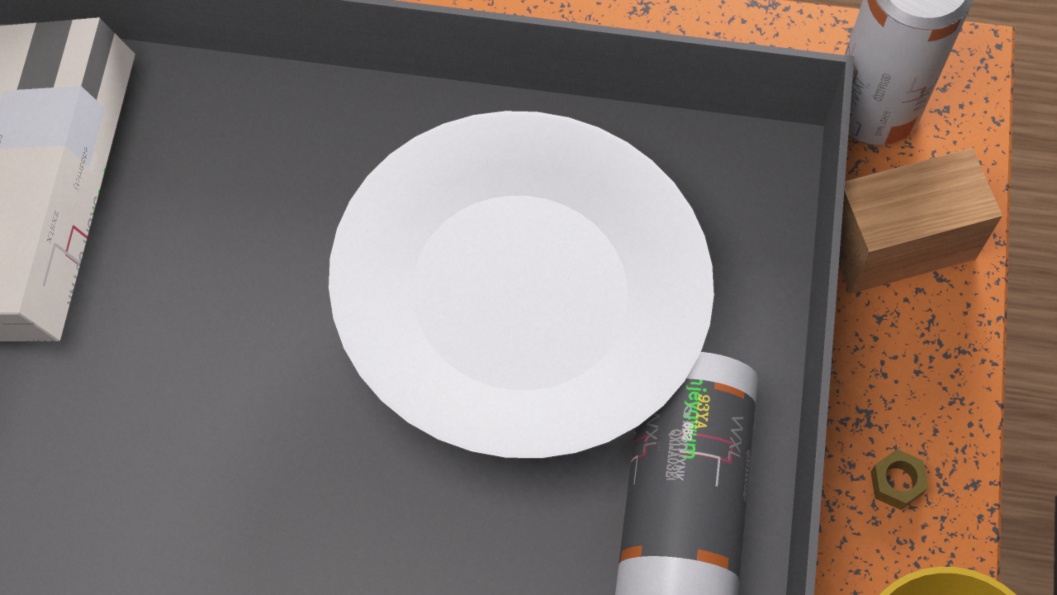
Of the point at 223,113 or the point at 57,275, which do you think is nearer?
the point at 57,275

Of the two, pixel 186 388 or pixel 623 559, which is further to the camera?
pixel 186 388

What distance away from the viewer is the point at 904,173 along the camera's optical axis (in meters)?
0.92

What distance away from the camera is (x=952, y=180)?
3.000ft

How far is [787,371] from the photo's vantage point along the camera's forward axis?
92.9cm

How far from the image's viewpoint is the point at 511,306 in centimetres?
89.1

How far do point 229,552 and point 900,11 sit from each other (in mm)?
442

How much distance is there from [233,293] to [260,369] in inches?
1.89

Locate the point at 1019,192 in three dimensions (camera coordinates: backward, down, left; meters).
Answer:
(-1.986, -0.122, -0.570)

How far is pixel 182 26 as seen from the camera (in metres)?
0.98

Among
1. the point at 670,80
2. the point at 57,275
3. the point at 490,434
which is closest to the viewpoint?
the point at 490,434

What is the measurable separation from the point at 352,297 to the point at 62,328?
0.16 meters

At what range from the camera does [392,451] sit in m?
0.91

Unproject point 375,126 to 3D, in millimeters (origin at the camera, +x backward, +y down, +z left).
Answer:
(-986, -99, 88)

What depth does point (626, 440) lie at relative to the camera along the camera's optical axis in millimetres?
914

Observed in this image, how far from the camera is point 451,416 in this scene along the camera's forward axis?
850 millimetres

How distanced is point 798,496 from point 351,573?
0.23 metres
